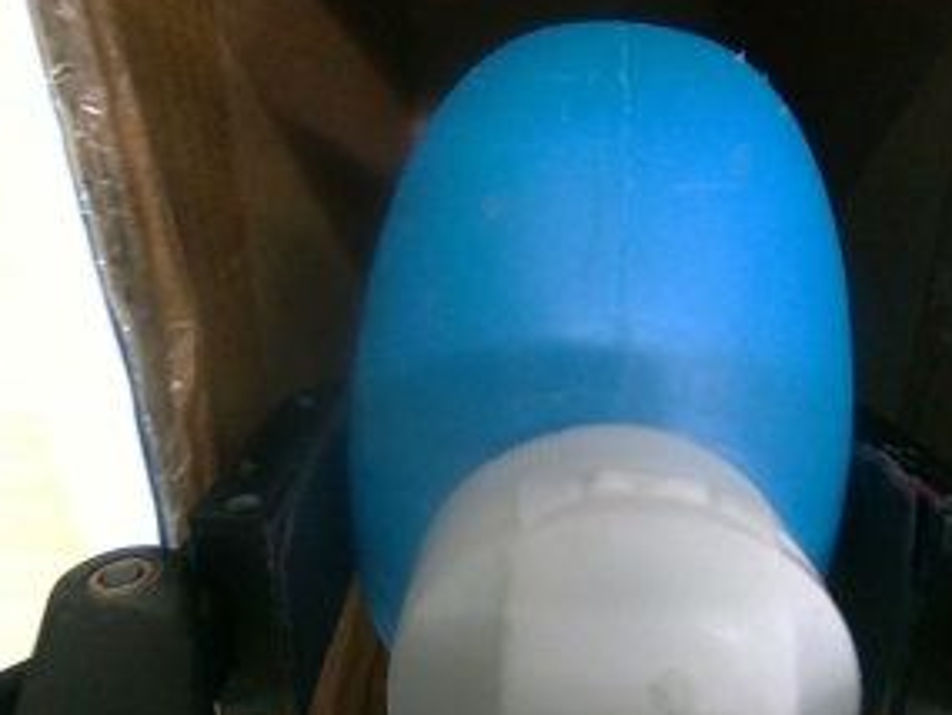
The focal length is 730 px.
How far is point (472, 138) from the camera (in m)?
0.078
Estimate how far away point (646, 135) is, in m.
0.074
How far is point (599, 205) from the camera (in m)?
0.073
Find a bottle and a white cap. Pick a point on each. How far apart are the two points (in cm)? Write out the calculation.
Bottle: pixel (606, 392), depth ≈ 7.1 cm
White cap: pixel (626, 649), depth ≈ 5.4 cm
Gap in the image plane ≈ 1.9 cm
Depth gap = 7.1 − 5.4 = 1.7 cm
Total distance = √(gap in the image plane² + depth gap²) = √(1.9² + 1.7²) = 2.5 cm
